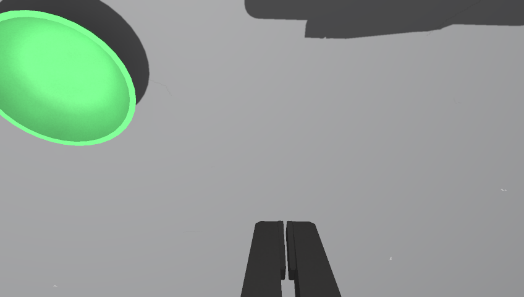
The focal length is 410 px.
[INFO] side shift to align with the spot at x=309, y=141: 2 centimetres right.
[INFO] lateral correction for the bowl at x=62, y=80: Left.
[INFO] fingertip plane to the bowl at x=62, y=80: 10 centimetres.
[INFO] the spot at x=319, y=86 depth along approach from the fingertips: 11 centimetres.
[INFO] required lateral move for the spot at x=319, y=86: Right.
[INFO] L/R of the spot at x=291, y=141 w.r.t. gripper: Right.
